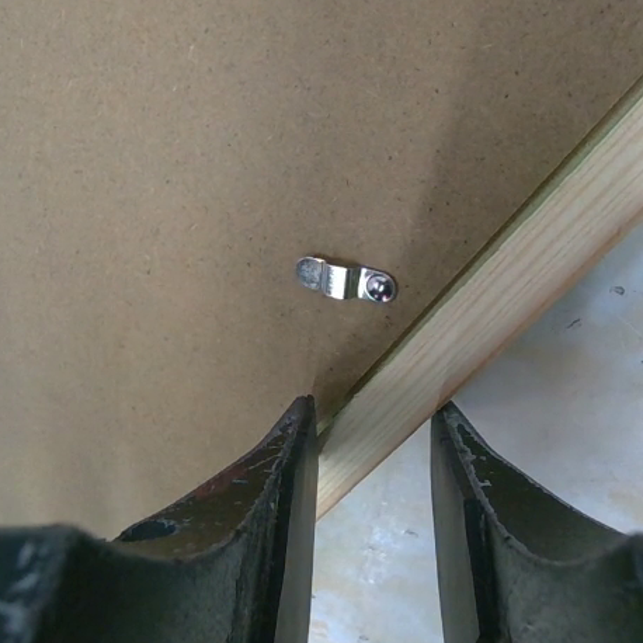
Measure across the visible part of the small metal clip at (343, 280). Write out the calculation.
Actual size ≈ 2.4 cm
Edges: (297, 272), (396, 291)
Size in pixels = sqrt((396 - 297)^2 + (291 - 272)^2) = 101 px
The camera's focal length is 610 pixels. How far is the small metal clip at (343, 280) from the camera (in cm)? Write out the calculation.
Depth = focal length * actual size / size in pixels = 610 * 2.4 / 101 = 14.5 cm
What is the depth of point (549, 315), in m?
0.14
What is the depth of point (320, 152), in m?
0.13
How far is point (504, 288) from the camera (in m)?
0.12
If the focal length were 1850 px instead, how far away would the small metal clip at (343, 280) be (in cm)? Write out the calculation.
Depth = focal length * actual size / size in pixels = 1850 * 2.4 / 101 = 44.0 cm
